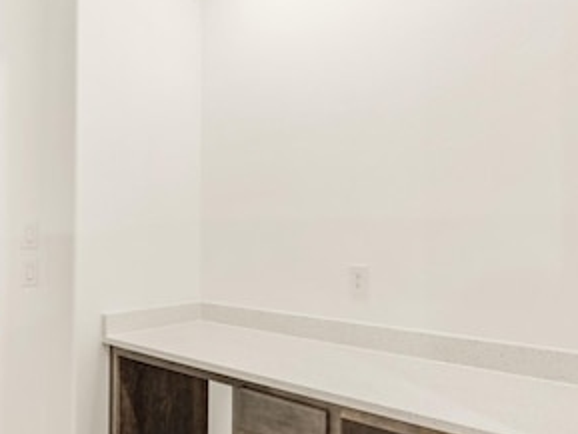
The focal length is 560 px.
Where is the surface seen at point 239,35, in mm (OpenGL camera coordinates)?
(-252, 853, -2645)

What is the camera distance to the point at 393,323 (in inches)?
86.3

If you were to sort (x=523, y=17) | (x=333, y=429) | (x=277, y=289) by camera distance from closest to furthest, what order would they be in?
(x=333, y=429)
(x=523, y=17)
(x=277, y=289)

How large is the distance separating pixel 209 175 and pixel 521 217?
4.46ft

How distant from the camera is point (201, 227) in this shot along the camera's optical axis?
2.75 m

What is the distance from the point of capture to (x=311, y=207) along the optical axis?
2415 millimetres

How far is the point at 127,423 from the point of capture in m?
2.28

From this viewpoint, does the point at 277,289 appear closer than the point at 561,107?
No

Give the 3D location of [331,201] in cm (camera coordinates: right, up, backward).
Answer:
(15, 6, -236)

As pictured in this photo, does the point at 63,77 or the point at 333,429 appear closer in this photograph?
the point at 333,429

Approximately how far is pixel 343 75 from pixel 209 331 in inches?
47.9

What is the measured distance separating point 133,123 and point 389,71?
3.49 ft

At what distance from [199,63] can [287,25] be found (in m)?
0.51

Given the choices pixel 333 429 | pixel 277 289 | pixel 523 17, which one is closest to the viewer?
pixel 333 429

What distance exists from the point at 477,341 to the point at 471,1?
44.6 inches

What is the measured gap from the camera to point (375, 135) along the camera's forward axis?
2.26 metres

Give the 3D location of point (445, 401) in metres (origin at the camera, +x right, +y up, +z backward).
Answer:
(0.39, -0.49, -1.62)

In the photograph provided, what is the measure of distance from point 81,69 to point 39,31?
1.18 ft

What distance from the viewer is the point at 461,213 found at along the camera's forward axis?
2078mm

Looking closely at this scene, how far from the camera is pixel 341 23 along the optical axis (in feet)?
7.73

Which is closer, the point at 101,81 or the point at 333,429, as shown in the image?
the point at 333,429

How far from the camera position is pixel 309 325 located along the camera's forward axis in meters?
2.37

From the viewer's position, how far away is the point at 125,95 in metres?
2.36
